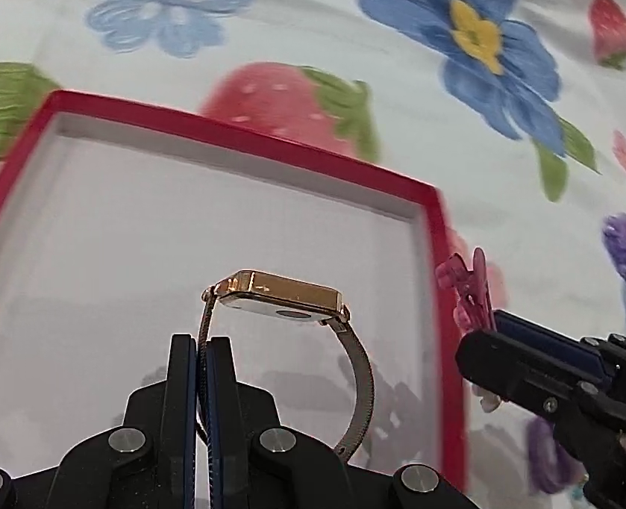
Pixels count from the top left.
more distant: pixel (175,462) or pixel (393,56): pixel (393,56)
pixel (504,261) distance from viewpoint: 29 centimetres
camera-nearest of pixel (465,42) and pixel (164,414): pixel (164,414)
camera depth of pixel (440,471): 18 centimetres
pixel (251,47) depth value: 27 centimetres
